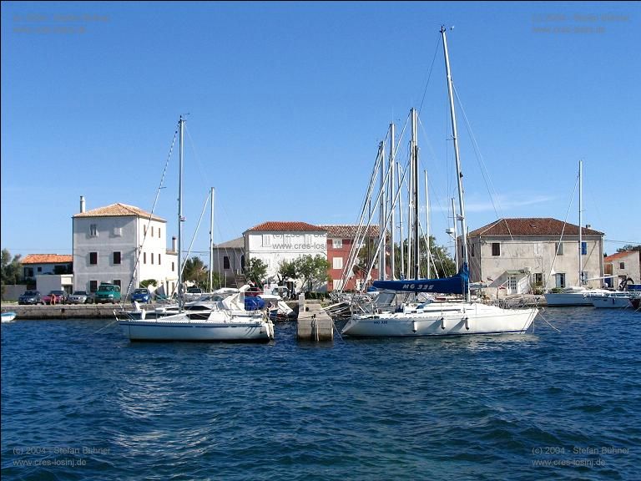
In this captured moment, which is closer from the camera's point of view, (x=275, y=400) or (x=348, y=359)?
(x=275, y=400)

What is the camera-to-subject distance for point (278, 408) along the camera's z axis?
1808cm

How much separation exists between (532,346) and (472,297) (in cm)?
750

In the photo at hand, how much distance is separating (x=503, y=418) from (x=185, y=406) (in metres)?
9.29

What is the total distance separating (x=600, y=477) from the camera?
12.3 metres

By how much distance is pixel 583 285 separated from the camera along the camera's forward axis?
6519 cm

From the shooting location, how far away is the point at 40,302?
56031 millimetres

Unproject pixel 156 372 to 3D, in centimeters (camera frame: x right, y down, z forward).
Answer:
(-664, 535, 2472)

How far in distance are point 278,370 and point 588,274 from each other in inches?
2085

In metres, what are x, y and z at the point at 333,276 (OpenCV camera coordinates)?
(1.51, 4.23, 71.25)

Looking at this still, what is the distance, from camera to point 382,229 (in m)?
45.2

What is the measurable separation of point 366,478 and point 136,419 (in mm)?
7681

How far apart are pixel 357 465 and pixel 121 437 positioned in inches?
245

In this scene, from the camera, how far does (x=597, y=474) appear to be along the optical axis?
12.4 metres

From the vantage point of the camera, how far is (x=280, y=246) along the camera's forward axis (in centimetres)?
7012

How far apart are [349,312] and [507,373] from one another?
2457 cm

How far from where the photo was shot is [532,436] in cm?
1483

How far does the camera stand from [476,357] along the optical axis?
27.0m

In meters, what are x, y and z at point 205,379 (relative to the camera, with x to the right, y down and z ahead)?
(-4.32, 5.23, 22.98)

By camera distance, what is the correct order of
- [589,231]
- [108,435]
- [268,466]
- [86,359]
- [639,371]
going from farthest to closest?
[589,231]
[86,359]
[639,371]
[108,435]
[268,466]

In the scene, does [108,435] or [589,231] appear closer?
[108,435]

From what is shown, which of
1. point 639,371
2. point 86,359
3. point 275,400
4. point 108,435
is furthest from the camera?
point 86,359
